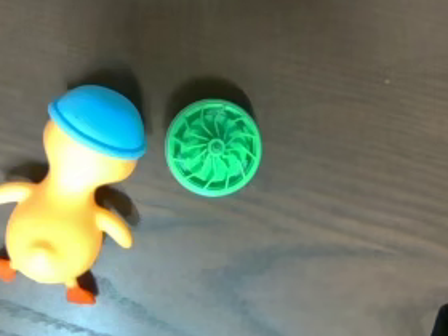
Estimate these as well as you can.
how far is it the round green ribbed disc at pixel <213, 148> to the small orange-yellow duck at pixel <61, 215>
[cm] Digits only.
8.5
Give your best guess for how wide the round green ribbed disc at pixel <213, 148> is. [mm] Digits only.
51
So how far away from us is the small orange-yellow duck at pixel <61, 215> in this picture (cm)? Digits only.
26.0
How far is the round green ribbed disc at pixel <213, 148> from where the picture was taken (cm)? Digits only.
27.4
